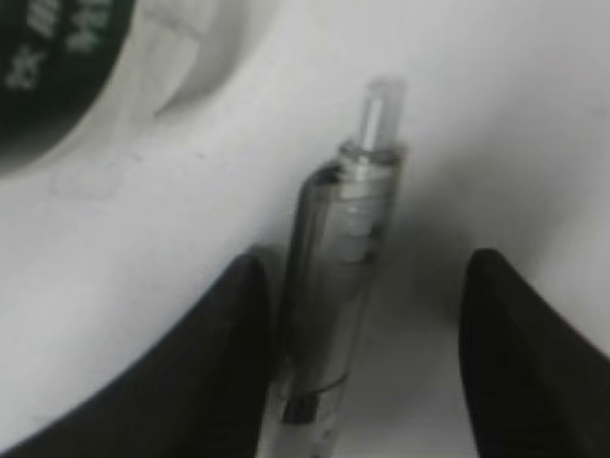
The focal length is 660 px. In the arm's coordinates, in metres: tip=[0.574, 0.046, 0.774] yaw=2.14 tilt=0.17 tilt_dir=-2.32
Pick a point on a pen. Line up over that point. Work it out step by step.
Pen: pixel (338, 275)
Where the gripper would land: (368, 307)
Gap right in the picture ≈ -0.004 m
Gap up in the picture ≈ 0.012 m
Picture right, in the arm's axes = (cos(yaw), sin(yaw)) = (cos(2.14), sin(2.14)) = (-0.539, 0.842)
Picture up, in the arm's axes = (-sin(yaw), cos(yaw)) = (-0.842, -0.539)
Move = gap right × picture right + gap up × picture up = -0.004 × (-0.539, 0.842) + 0.012 × (-0.842, -0.539) = (-0.008, -0.010) m
Target = tip + move = (0.574, 0.046) + (-0.008, -0.010) = (0.566, 0.036) m
Length of the move = √((-0.008)² + (-0.010)²) = 0.013 m
Lined up before moving (within 0.02 m)? 0.013 < 0.02, so yes
